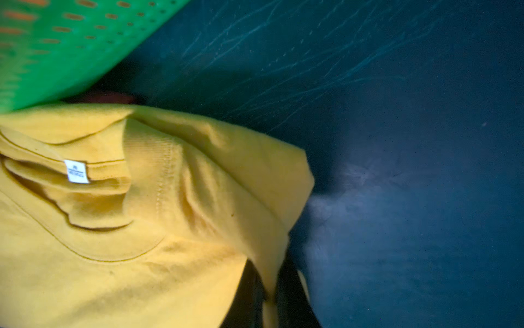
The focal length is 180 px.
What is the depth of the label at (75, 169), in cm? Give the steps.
Physical size ≈ 1.6 cm
Endpoints: (74, 161), (79, 183)
Size in pixels = √((79 − 74)² + (183 − 161)²) = 23 px
Distance from the camera = focal length × physical size ÷ size in pixels = 180 × 1.6 ÷ 23 = 12.5 cm
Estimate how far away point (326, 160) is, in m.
0.110
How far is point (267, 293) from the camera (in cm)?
6.8
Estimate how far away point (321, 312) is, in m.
0.140
